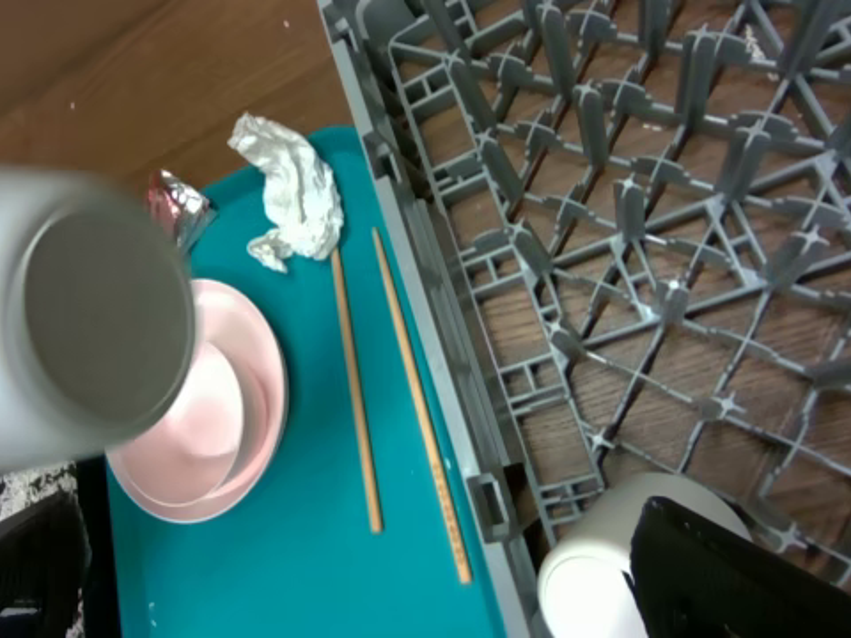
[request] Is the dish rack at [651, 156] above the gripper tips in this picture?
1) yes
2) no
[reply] 1)
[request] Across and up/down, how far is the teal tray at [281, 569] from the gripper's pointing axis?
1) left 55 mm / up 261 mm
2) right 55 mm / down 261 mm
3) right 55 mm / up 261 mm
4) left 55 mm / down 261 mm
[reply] 4)
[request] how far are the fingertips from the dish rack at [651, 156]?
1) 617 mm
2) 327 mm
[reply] 2)
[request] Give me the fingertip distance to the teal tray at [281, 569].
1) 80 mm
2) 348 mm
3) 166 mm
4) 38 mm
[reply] 2)
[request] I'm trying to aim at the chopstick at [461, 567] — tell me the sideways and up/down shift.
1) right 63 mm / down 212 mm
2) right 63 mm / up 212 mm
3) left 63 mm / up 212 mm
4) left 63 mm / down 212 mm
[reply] 1)
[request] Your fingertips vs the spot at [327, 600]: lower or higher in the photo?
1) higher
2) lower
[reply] 1)
